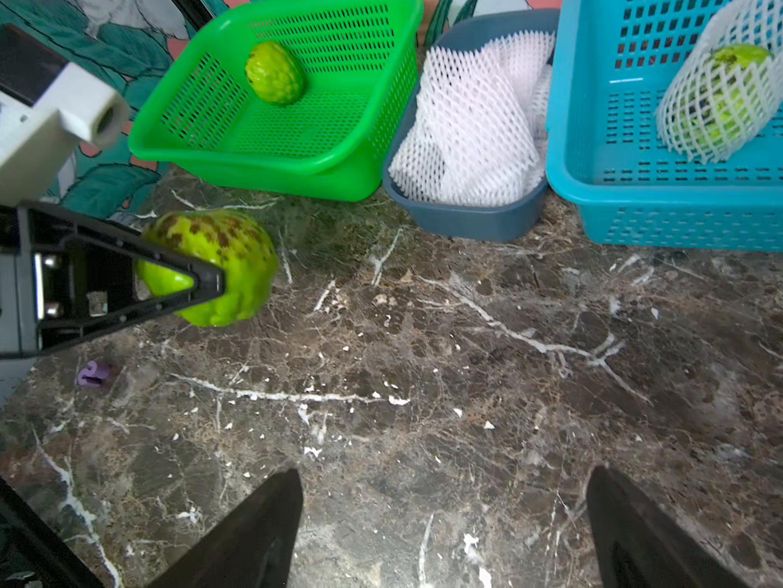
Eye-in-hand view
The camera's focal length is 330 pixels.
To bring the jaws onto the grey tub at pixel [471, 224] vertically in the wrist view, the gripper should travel one centimetre up.
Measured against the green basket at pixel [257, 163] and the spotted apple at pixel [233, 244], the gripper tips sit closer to the spotted apple.
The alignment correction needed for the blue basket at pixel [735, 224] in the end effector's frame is twenty-one centimetres to the right and three centimetres up.
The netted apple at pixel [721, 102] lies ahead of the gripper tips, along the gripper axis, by twenty-three centimetres.
